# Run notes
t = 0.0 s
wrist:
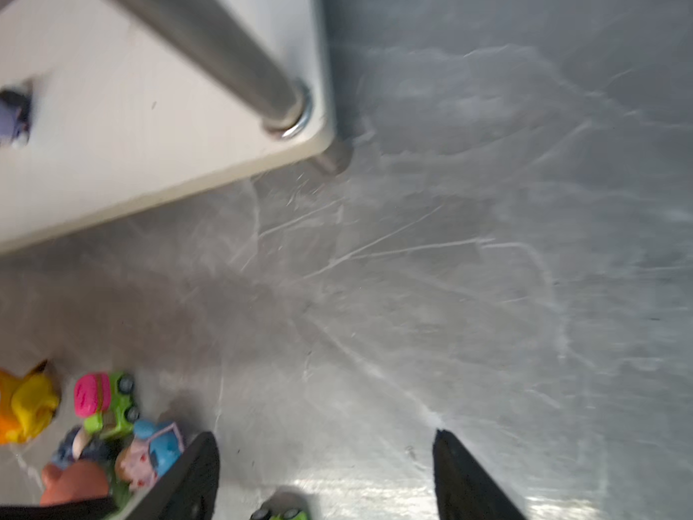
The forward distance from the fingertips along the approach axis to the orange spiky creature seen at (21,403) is 14 centimetres.
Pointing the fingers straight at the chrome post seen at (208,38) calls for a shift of 4 centimetres to the left and 10 centimetres up.
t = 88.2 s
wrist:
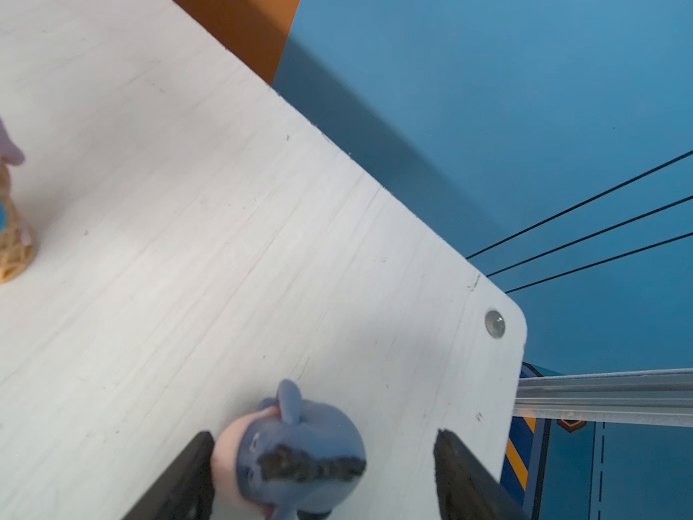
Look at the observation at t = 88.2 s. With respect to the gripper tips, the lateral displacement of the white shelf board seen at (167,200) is 5 centimetres to the left.
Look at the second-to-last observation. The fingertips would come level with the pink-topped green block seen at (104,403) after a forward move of 13 centimetres.
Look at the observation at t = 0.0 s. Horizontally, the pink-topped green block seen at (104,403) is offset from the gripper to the left.
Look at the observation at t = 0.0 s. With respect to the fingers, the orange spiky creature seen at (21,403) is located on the left.
